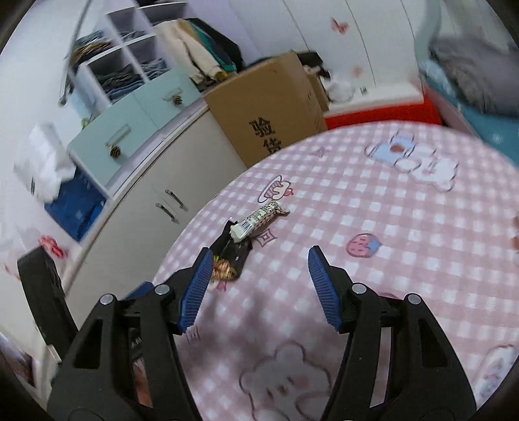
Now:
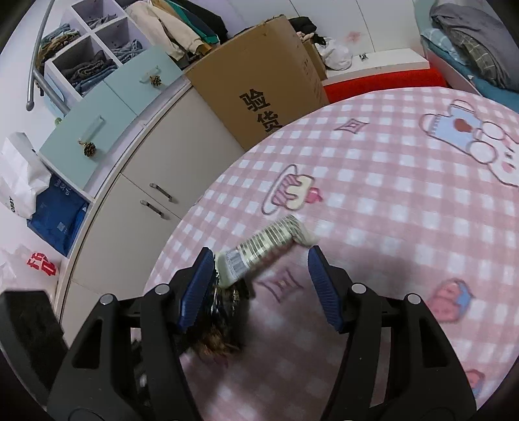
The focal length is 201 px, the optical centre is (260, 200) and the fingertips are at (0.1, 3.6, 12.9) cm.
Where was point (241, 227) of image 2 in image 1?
[243, 210]
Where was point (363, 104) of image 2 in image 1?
[331, 137]
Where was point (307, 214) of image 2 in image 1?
[283, 201]
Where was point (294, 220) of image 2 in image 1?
[276, 204]
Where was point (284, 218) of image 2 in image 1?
[270, 203]
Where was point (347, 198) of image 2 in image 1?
[307, 192]
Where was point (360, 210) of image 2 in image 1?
[314, 198]
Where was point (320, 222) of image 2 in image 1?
[290, 205]
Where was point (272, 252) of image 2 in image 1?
[261, 219]
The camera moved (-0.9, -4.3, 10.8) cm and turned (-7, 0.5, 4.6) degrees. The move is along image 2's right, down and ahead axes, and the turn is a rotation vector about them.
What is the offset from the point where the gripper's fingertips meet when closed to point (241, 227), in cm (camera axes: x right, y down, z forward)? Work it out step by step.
In image 1: (243, 210)
Lens distortion: small
Without the rotation = (243, 210) rotated by (7, -0.5, -4.6) degrees = (241, 187)
Disparity in y = 187 - 227 = -40 px
Pixels from centre = 187 - 200 = -13 px
Depth = (focal length * move down - pixels from centre * move ahead) / disparity = (201 * (-4.3) - (-13) * 10.8) / (-40) = (-864.3 - (-140.4)) / (-40) = -723.9 / (-40) = 18.1 cm
Right of the camera = (x - centre x) * depth / focal length = (241 - 260) * 18.1 / 201 = -1.7 cm
Down from the camera = (y - centre y) * depth / focal length = (227 - 200) * 18.1 / 201 = 2.4 cm
Offset = (right, down, depth) - fingertips = (-1.7, 2.4, 18.1) - (0.1, 3.6, 12.9) = (-1.8, -1.2, 5.2) cm
Between the fingers? no
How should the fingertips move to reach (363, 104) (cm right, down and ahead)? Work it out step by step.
In image 1: (331, 137)
Lens distortion: too large to triangulate
Depth: about 18.4 cm
Right of the camera: about 11.4 cm
Down from the camera: about -10.6 cm
Offset = (right, down, depth) - fingertips = (11.4, -10.6, 18.4) - (0.1, 3.6, 12.9) = (11.3, -14.2, 5.5) cm
Between the fingers? no
